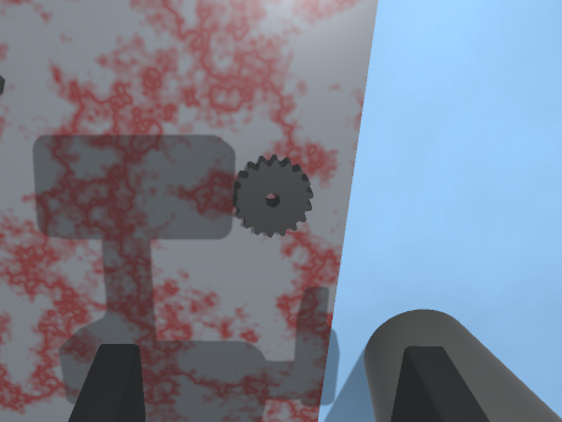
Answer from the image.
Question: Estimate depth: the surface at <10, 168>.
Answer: 19.9 centimeters.

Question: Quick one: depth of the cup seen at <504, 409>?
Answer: 16.6 centimeters.

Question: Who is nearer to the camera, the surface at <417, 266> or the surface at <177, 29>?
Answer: The surface at <177, 29>.

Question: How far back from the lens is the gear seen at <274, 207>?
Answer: 20.2 centimeters.

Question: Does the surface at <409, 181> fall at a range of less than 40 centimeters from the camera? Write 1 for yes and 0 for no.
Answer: 1

